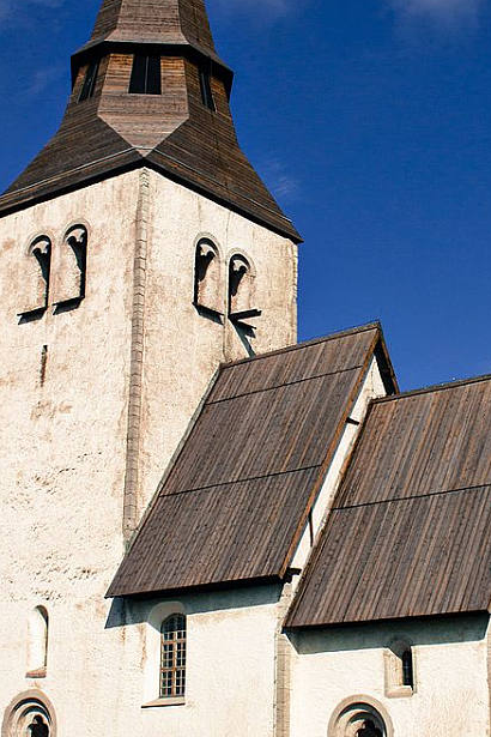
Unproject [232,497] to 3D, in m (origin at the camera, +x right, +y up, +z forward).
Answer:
(-0.28, -2.91, 27.85)

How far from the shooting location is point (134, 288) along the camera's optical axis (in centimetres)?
3061

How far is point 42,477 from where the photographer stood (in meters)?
31.2

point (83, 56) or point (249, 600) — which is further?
point (83, 56)

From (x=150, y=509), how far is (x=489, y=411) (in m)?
8.40

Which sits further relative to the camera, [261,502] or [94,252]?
[94,252]

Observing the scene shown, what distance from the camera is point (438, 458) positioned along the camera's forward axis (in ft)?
86.4

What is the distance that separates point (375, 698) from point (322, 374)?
818 cm

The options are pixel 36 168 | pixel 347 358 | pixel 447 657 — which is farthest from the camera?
pixel 36 168

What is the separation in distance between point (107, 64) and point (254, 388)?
445 inches

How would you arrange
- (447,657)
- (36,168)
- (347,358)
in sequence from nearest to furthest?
(447,657) < (347,358) < (36,168)

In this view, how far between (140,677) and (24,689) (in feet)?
12.5

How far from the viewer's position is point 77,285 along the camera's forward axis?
32.6 m

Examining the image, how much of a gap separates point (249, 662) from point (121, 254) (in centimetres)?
1121

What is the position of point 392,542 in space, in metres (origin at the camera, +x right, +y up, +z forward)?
(3.00, -3.55, 25.12)

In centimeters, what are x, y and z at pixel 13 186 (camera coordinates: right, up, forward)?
(-663, 522, 3542)

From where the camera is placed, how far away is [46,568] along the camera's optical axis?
3021cm

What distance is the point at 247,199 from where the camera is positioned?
1360 inches

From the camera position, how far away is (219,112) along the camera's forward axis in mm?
36584

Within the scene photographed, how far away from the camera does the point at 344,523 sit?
26.4 metres

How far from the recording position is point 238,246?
111 ft

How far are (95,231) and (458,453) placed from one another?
1185 cm
